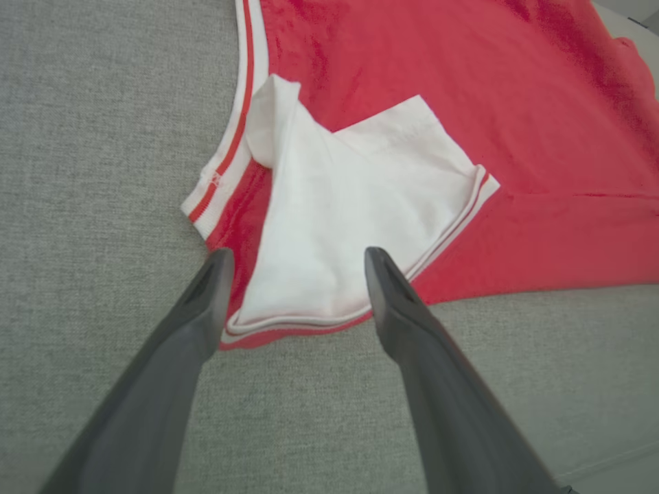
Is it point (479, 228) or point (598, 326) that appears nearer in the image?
point (479, 228)

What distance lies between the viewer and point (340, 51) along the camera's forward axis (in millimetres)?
192

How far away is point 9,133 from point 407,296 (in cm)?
16.4

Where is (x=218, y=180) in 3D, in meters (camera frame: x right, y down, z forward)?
(-0.049, -0.030, 0.144)

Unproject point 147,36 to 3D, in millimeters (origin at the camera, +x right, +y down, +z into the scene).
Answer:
(-90, -106, 151)

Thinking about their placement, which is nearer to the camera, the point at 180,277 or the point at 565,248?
the point at 180,277

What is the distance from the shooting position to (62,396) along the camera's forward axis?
110mm

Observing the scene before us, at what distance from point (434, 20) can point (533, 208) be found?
14.5 cm

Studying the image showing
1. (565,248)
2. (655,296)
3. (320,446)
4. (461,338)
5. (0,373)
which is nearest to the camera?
(0,373)

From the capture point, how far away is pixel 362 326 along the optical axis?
16.3 centimetres

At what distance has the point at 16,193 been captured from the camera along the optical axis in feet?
0.376

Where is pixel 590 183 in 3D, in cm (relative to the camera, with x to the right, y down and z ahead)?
(18.1, -4.5, 25.1)

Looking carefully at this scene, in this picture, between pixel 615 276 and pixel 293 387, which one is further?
pixel 615 276

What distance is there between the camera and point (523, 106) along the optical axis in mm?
247

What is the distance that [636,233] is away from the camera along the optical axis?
0.847 feet

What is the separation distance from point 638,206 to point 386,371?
0.778 ft

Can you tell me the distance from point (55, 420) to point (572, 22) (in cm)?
43.9

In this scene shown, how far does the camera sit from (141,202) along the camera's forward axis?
0.435ft

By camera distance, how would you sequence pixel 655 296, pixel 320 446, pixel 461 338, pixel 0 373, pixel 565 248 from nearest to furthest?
1. pixel 0 373
2. pixel 320 446
3. pixel 461 338
4. pixel 565 248
5. pixel 655 296

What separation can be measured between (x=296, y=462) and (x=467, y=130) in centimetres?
20.4

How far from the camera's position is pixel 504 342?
0.194 meters

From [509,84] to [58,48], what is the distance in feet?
0.913

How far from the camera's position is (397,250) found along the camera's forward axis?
0.155 meters
